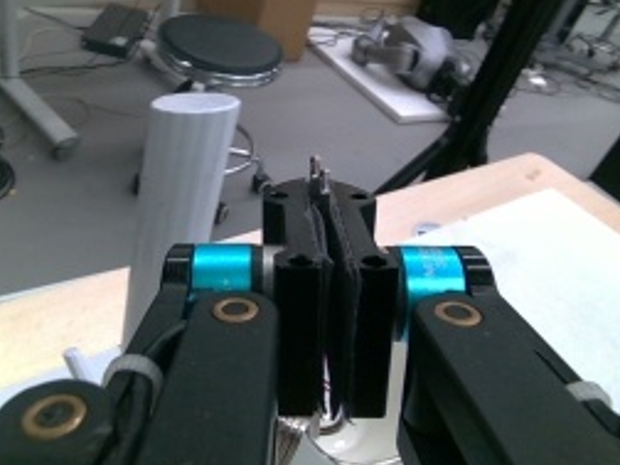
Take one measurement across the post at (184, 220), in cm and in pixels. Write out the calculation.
Real size ≈ 2.0 cm
Endpoints: (136, 211), (213, 226)
Size in the image = √((213 - 136)² + (226 - 211)²) = 78 px
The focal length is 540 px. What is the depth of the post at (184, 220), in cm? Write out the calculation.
Distance from the camera = focal length × real size / size in the image = 540 × 2.0 / 78 = 13.8 cm
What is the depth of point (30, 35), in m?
2.071
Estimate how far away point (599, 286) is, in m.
0.552
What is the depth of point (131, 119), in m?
1.792
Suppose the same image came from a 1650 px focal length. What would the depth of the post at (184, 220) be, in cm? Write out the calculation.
Distance from the camera = focal length × real size / size in the image = 1650 × 2.0 / 78 = 42.3 cm
